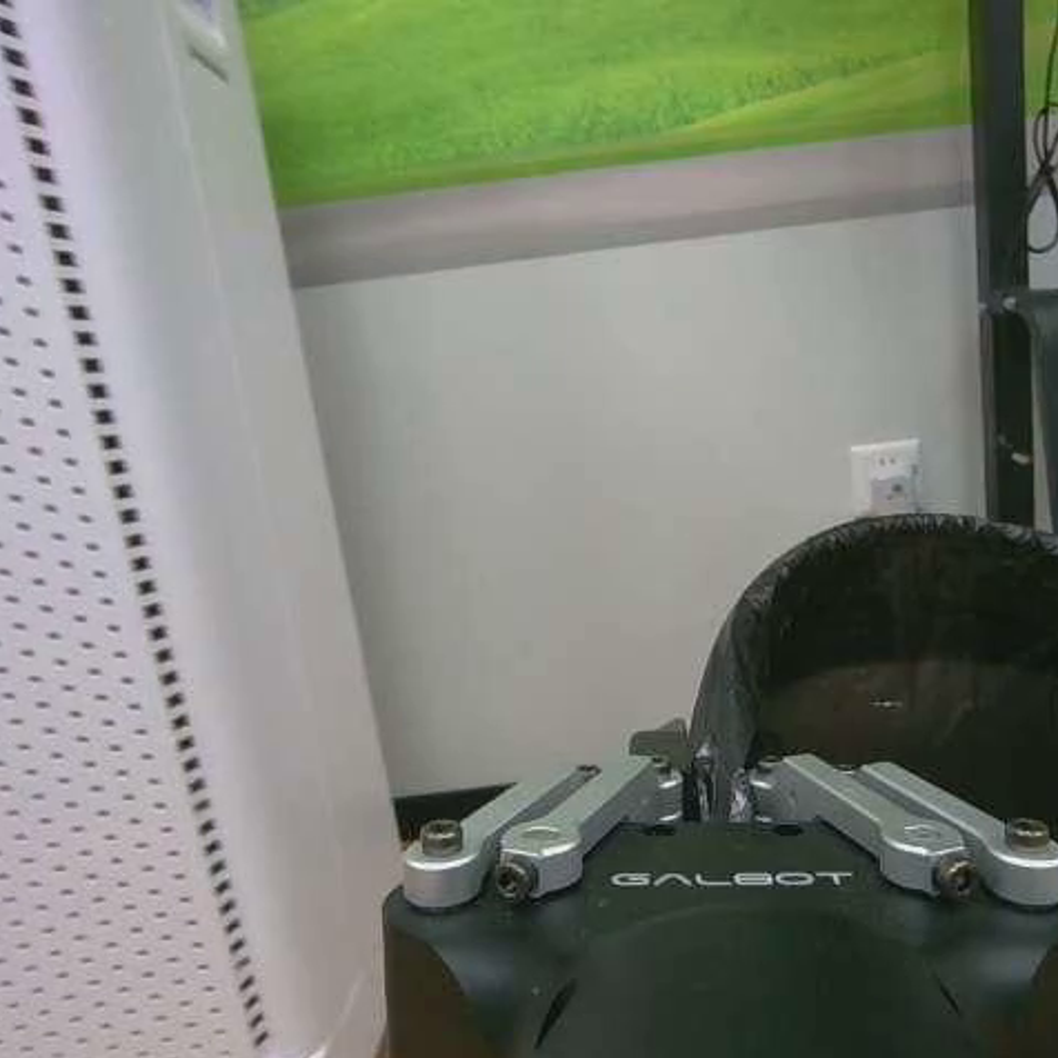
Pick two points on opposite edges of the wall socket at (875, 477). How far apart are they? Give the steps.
True size: about 7.8 cm
Endpoints: (851, 479), (918, 475)
Size in pixels = sqrt((918 - 851)^2 + (479 - 475)^2) = 67 px
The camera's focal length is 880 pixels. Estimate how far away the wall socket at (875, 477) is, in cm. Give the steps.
Depth = focal length * true size / size in pixels = 880 * 7.8 / 67 = 102.4 cm
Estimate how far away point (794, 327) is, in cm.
101.0
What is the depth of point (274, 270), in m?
0.700
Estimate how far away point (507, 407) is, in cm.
101.7
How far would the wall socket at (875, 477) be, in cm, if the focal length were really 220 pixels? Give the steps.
Depth = focal length * true size / size in pixels = 220 * 7.8 / 67 = 25.6 cm
